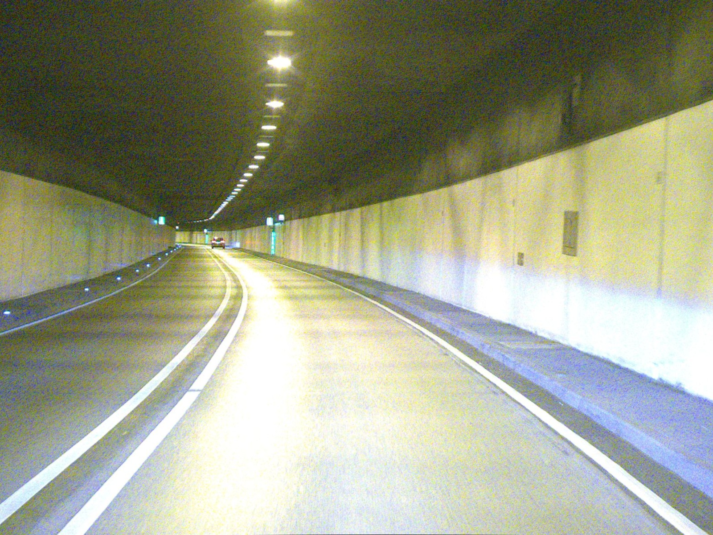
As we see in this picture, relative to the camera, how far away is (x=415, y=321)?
28796mm

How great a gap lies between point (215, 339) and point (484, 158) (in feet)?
32.5

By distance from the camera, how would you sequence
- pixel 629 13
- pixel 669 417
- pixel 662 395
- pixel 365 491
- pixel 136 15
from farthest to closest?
pixel 136 15 → pixel 629 13 → pixel 662 395 → pixel 669 417 → pixel 365 491

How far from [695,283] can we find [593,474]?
4.47 meters

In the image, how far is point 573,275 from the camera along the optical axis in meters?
20.6

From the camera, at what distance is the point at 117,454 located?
34.9ft

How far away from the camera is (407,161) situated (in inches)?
1869

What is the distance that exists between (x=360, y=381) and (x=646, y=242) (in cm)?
342

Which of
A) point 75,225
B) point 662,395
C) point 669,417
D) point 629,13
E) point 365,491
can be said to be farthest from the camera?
point 75,225

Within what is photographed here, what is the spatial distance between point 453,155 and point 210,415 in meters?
23.8

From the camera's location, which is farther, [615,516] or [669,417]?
[669,417]

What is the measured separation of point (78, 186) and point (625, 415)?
31448mm

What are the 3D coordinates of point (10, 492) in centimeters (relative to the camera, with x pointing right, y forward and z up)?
(-201, 892, -130)

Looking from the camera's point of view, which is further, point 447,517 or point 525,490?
point 525,490

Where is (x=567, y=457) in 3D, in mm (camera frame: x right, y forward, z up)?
(1511, 10925, -1348)

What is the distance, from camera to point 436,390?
1561cm

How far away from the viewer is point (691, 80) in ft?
48.3

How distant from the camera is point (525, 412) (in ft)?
44.8

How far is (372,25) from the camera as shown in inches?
938

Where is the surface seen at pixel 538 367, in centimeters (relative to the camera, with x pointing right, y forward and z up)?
(206, 1724, -112)

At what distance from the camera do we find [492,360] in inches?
766

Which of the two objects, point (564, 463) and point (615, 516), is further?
point (564, 463)

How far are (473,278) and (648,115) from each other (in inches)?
618
